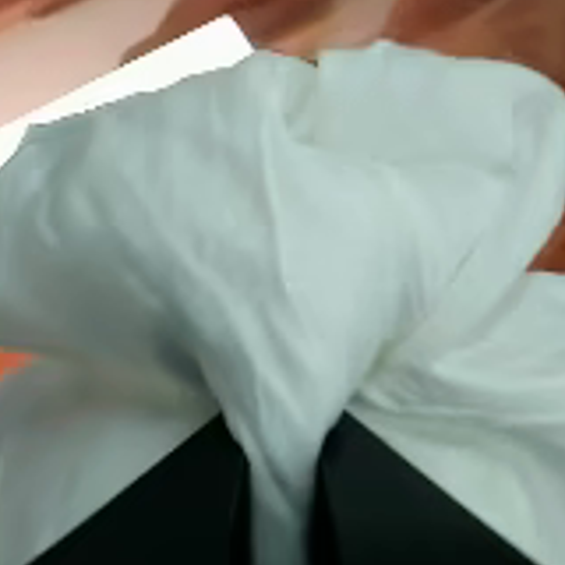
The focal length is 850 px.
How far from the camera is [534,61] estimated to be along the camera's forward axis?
0.58 metres

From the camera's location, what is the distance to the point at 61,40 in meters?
0.49

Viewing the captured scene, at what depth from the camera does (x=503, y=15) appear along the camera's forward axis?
1.893 ft

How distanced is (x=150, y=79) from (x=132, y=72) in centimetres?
1.1

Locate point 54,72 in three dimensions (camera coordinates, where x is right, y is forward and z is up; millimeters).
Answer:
(-132, 490, 122)

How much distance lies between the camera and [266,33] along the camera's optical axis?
529mm

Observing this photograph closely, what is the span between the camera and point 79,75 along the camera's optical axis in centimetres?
49.1

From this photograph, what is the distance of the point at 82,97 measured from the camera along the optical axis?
0.49 meters

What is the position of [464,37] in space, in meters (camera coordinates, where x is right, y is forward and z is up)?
(0.120, 0.565, 0.162)

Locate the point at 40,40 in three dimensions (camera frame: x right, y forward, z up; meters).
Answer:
(-0.140, 0.491, 0.141)

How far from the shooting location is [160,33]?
0.51 meters

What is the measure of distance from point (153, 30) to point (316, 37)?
103mm

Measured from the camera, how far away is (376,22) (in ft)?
1.81

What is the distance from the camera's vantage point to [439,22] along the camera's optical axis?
0.56m
